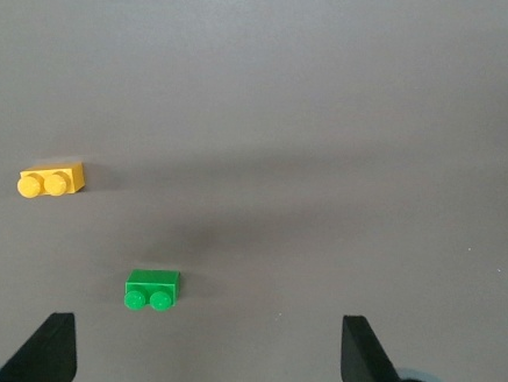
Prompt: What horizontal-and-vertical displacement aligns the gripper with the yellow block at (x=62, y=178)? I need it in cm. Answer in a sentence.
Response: Translate 19.8 centimetres left and 0.2 centimetres up.

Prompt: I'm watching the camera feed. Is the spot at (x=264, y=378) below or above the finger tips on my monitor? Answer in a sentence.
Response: The spot at (x=264, y=378) appears below the finger tips in the photo.

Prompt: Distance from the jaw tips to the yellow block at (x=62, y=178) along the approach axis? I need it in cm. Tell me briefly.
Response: Roughly 36.4 centimetres.

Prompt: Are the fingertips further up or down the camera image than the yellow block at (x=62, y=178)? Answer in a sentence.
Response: In the camera image, the fingertips appear further down.

